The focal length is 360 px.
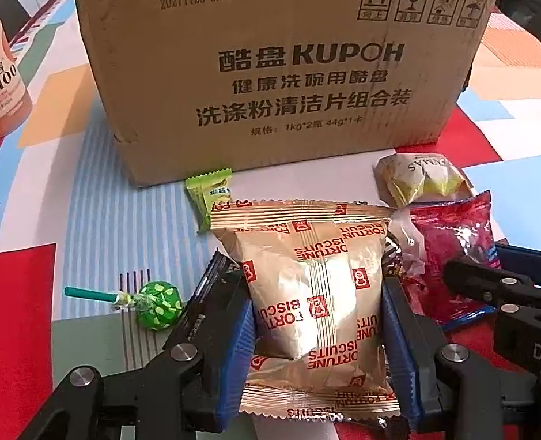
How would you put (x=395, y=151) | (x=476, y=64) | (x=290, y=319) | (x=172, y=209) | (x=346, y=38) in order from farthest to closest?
1. (x=476, y=64)
2. (x=395, y=151)
3. (x=172, y=209)
4. (x=346, y=38)
5. (x=290, y=319)

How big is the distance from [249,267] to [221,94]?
11.1 centimetres

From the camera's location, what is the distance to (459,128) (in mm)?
272

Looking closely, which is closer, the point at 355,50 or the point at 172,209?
the point at 355,50

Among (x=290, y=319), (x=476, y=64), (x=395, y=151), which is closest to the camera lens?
(x=290, y=319)

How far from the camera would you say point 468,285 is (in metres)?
0.149

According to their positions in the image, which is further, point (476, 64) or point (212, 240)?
point (476, 64)

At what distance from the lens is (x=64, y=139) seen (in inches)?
10.66

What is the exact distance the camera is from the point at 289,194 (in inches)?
9.08

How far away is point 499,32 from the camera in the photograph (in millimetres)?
414

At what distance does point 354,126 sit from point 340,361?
0.163 meters

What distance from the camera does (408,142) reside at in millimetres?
250

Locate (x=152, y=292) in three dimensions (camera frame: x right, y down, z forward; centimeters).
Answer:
(-5.9, 3.6, 16.9)

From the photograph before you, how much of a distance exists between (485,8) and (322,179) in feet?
0.513

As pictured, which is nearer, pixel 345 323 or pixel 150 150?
pixel 345 323

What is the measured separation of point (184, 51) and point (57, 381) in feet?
0.625

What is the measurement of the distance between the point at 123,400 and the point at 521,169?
31.4 cm

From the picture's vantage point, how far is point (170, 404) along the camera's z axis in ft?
0.211

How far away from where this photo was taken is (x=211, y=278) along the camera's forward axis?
18.7cm

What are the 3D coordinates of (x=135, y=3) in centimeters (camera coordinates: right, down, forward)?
(-6.4, -9.4, 12.8)

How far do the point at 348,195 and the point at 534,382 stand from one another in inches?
7.02

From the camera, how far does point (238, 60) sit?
0.166 meters

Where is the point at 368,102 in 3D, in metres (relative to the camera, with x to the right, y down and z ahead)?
(0.060, -0.073, 0.206)
